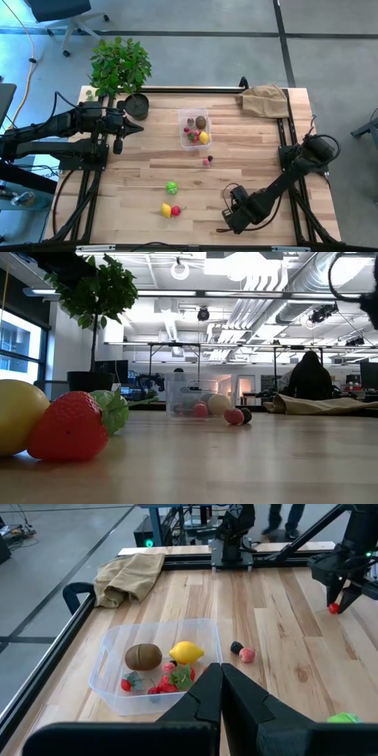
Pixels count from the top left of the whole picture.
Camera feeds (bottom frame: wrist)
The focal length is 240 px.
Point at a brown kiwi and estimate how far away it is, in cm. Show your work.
Position in the image: (143, 655)
Edge pixels: (124, 656), (161, 656)
Size in the image = 161 - 124 = 37 px
Actual size ≈ 6.6 cm
Depth = focal length · actual size / size in the image = 240 · 6.6 / 37 = 42.8 cm
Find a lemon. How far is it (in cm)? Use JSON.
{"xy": [185, 652], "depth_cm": 42.8}
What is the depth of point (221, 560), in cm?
75.8
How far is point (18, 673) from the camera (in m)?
1.613
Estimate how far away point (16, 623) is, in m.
2.021
